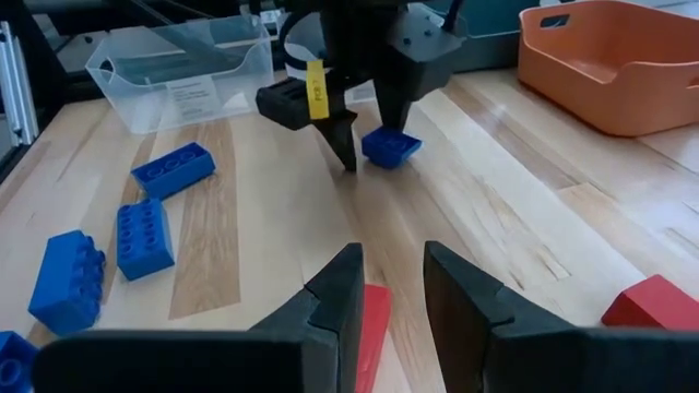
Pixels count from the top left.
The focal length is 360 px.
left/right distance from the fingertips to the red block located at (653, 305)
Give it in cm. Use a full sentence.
The arm's lateral step to align the jaws with the red block located at (653, 305) is 14.6 cm to the right.
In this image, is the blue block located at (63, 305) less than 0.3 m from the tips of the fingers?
yes
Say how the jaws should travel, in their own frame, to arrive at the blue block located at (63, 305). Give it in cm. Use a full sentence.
In the tool frame, the offset from the fingertips to the blue block located at (63, 305) is 18.5 cm to the left, 7.6 cm down and 7.7 cm forward.
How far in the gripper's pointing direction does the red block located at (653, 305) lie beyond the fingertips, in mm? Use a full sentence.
The fingertips would draw level with the red block located at (653, 305) after a forward move of 60 mm.
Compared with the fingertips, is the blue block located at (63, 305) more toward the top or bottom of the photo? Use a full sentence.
The blue block located at (63, 305) is closer to the bottom edge than the fingertips.
